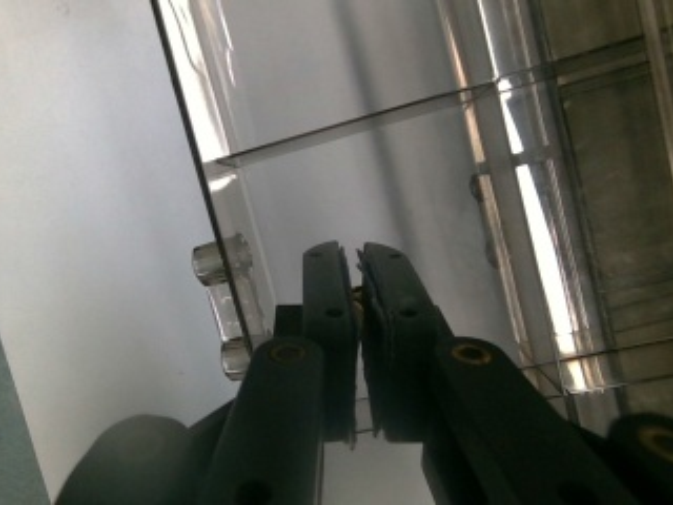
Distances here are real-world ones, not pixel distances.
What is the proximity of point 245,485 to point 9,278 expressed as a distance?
0.200 m

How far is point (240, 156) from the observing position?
0.187 meters

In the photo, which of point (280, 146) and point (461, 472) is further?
point (280, 146)

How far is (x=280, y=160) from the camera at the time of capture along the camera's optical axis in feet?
0.612

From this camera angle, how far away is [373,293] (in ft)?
0.303

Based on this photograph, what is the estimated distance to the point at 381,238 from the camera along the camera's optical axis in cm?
18.9

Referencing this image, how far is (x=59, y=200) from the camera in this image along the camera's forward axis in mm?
190

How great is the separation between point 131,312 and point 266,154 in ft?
0.297

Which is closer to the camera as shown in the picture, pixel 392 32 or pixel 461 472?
pixel 461 472

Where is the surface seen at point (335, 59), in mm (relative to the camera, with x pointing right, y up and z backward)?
(-1, 77, -182)

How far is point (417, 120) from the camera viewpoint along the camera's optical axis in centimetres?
18.3

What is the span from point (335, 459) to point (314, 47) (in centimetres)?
17.4

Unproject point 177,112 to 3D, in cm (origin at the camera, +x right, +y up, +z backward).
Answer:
(-6.6, 5.8, -18.5)

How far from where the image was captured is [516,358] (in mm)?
192

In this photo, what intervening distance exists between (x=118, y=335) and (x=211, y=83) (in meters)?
0.116

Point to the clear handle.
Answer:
[221, 306]

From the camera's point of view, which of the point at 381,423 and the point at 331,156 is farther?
the point at 331,156

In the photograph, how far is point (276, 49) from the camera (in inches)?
7.16
